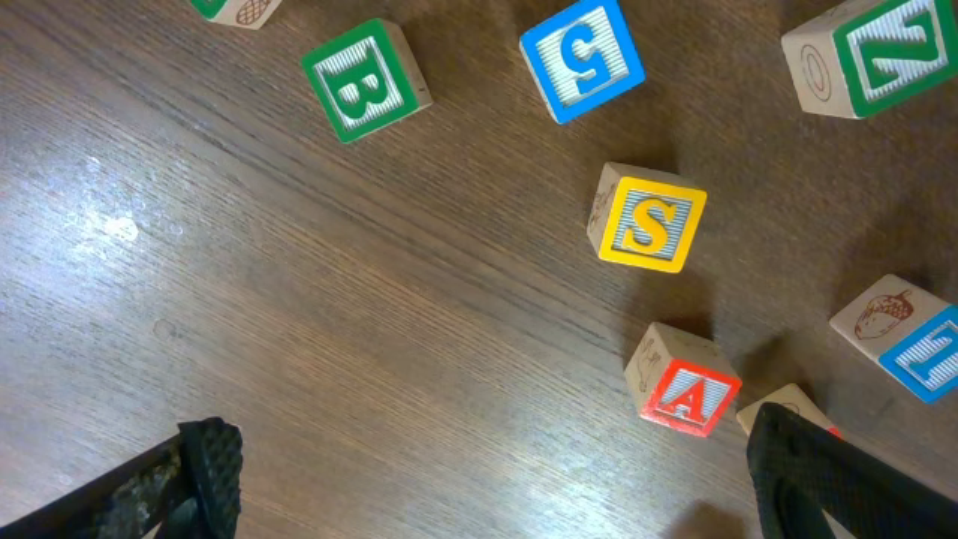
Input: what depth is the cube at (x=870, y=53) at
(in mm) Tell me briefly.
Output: 142 mm or so.
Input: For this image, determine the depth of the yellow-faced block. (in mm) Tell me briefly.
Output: Depth: 163 mm.
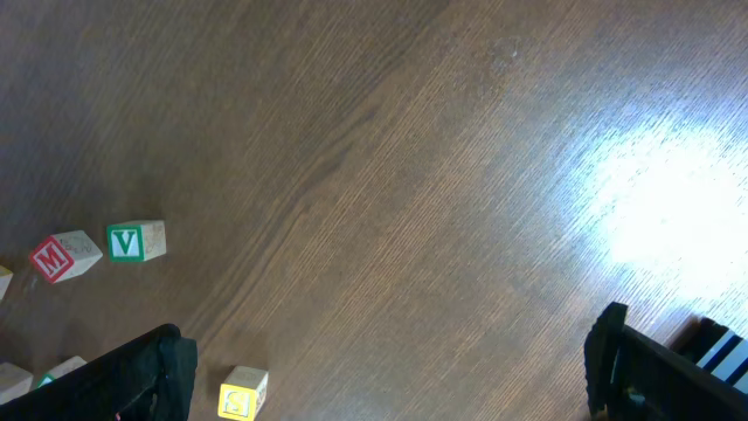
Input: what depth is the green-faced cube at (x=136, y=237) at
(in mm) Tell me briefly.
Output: 303 mm or so.
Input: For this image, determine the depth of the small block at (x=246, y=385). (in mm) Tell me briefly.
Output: Depth: 315 mm.
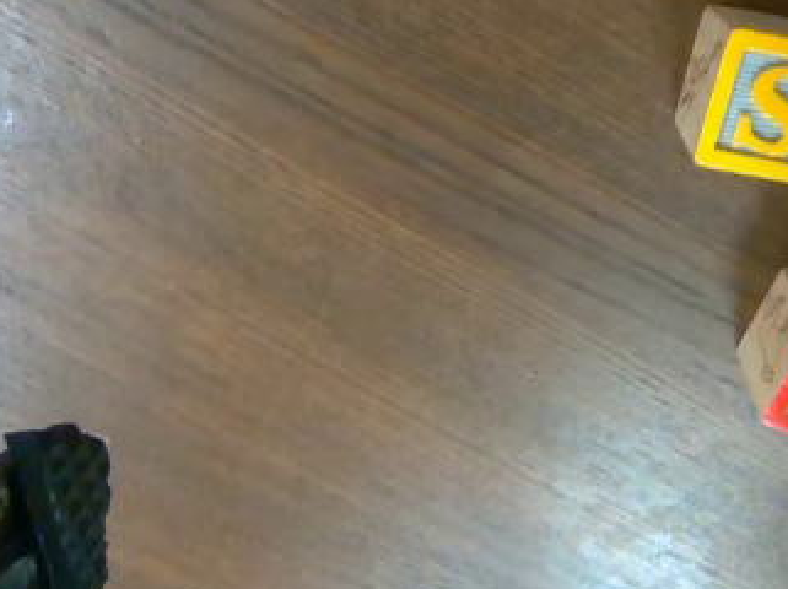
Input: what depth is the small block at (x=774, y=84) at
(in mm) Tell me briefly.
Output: 163 mm or so.
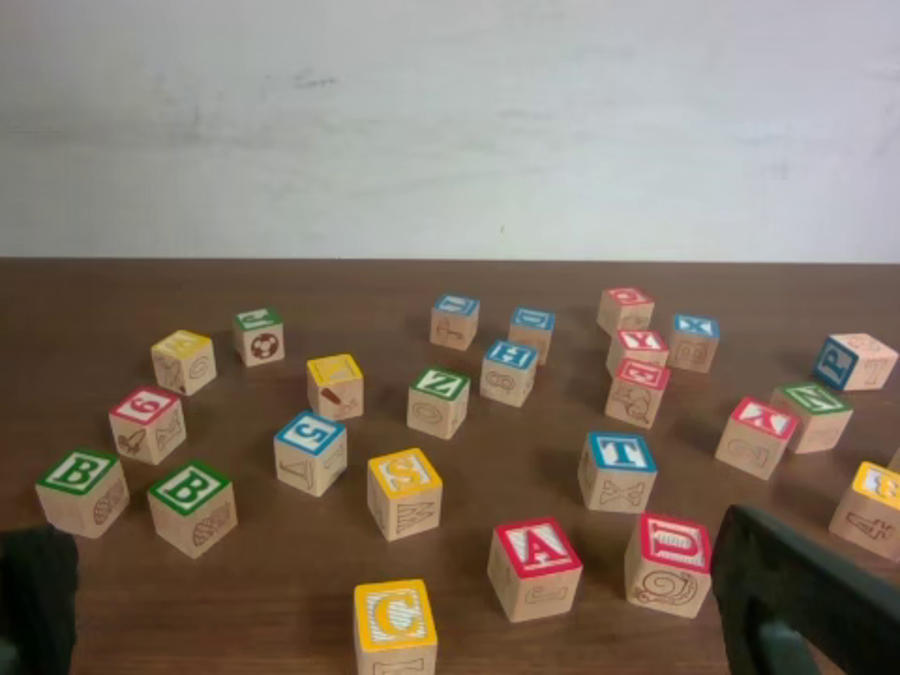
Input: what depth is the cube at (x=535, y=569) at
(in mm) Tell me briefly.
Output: 259 mm or so.
